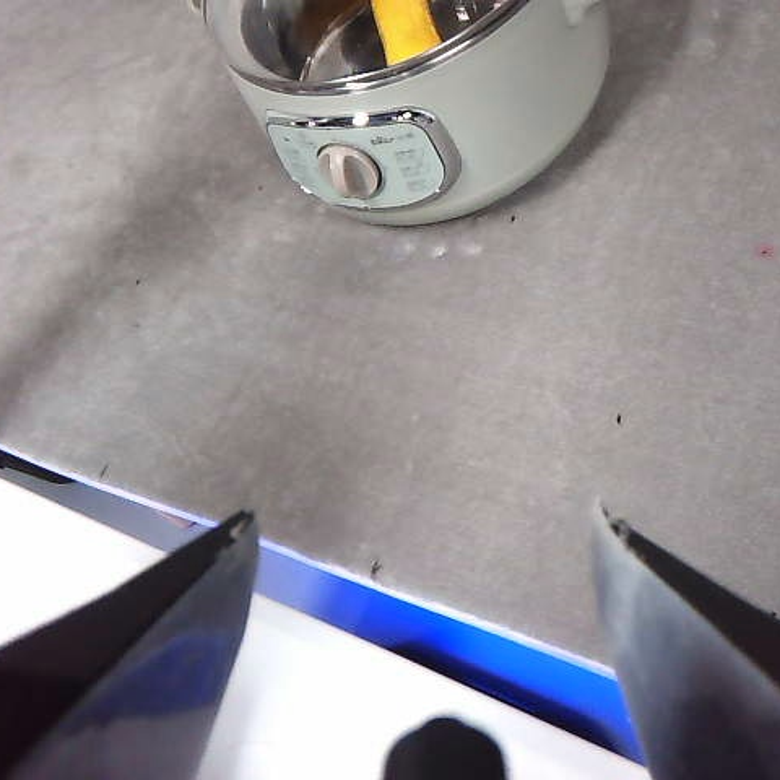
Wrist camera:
Where is the corn at pixel [403, 26] vertically relative to where my hand is pointing, in the wrist camera image?
a. 4.6 inches up
b. 4.6 inches down
a.
How far in the gripper's pointing direction does the corn at pixel [403, 26] lie beyond the fingertips?
a. 8.5 inches
b. 4.3 inches
c. 2.1 inches
d. 16.8 inches
d.
to reach the corn at pixel [403, 26] do the jaws go right?
a. Yes
b. No
b.
